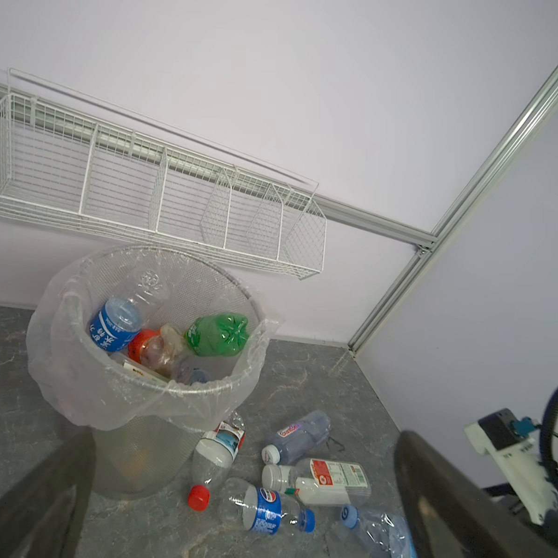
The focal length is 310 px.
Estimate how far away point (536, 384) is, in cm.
65.8
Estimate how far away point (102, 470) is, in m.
0.435
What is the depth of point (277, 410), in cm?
71.5
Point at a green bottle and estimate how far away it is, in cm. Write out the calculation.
Position in the image: (217, 335)
Edge pixels: (216, 315), (216, 355)
Size in the image = 355 - 315 = 40 px
Real size ~ 5.5 cm
Depth = focal length * real size / size in the image = 310 * 5.5 / 40 = 42.6 cm
